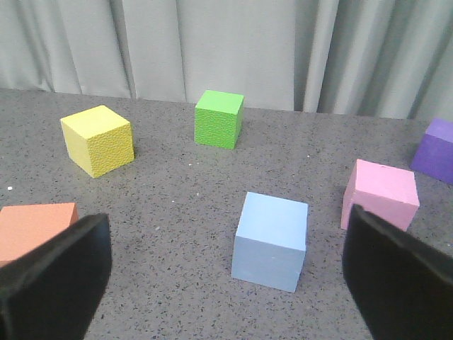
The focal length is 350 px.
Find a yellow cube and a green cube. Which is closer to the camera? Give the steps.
Yellow cube: at (98, 134), depth ≈ 41.6 cm
Green cube: at (217, 109), depth ≈ 48.5 cm
Depths: 41.6 < 48.5
Closer: yellow cube
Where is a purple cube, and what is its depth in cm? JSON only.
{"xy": [433, 159], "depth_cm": 47.6}
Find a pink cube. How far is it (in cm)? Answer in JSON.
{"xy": [384, 189], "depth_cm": 36.6}
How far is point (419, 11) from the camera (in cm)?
54.8
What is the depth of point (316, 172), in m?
0.484
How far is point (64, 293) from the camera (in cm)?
7.5
